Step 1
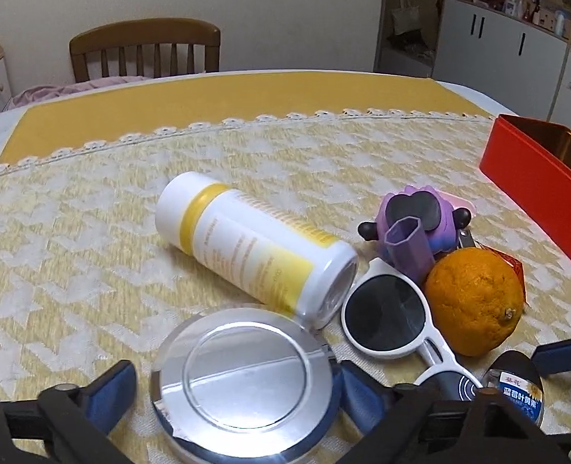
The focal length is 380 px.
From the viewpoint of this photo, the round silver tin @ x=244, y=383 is 125 mm away.
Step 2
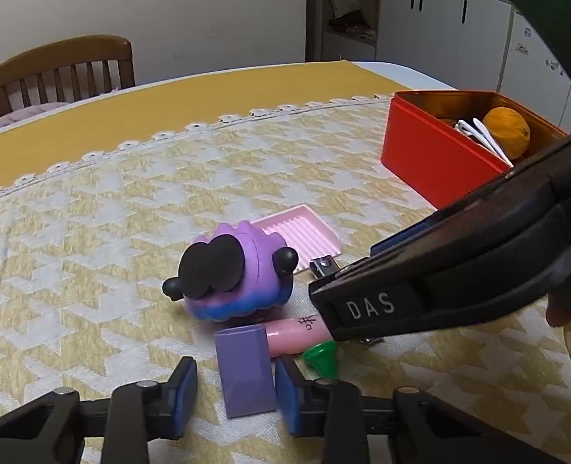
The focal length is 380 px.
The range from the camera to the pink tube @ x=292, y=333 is 165 mm.
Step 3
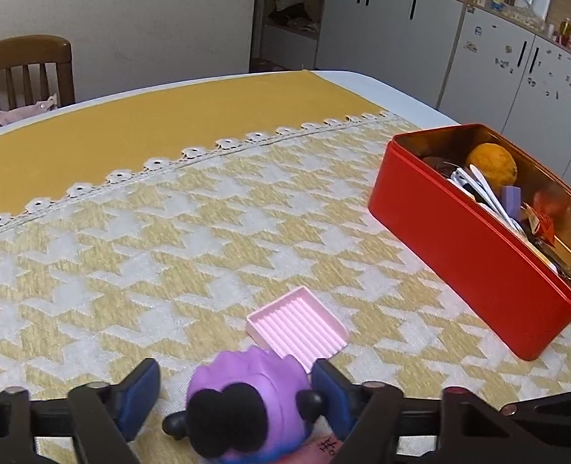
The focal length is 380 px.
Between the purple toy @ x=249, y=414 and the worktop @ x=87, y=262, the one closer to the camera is the purple toy.
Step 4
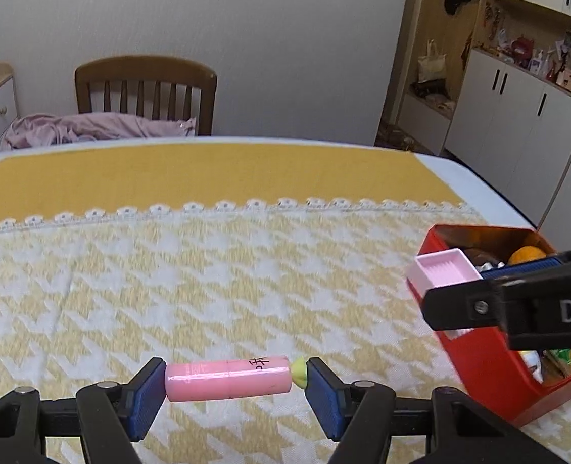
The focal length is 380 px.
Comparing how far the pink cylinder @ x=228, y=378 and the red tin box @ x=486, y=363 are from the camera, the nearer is the pink cylinder.
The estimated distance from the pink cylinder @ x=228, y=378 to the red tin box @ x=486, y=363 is 211 mm.
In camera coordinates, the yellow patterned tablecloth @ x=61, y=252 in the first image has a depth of 211 mm.
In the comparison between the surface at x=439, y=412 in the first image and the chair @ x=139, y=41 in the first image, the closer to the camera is the surface at x=439, y=412 in the first image.
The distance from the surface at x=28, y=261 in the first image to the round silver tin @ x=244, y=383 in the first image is 172 mm.
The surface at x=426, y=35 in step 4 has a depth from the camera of 2699 mm.
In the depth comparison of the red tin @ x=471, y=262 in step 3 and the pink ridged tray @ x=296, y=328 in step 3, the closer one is the pink ridged tray.
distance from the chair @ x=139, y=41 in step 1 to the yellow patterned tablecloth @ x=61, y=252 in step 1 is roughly 949 mm
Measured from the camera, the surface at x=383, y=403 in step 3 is 90 mm away.
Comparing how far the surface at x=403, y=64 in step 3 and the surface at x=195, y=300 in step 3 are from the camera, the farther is the surface at x=403, y=64 in step 3.
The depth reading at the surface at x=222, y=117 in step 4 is 1218 mm.
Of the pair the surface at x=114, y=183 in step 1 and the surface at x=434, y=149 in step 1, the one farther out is the surface at x=434, y=149 in step 1.
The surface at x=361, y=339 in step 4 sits 290 mm from the camera.
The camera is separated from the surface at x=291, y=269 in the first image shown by 164 mm.
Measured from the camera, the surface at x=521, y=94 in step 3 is 1589 mm away.
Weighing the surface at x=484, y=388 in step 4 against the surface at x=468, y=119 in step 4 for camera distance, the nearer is the surface at x=484, y=388 in step 4.
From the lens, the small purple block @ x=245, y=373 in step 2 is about 140 mm away.
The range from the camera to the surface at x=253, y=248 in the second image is 160 mm.
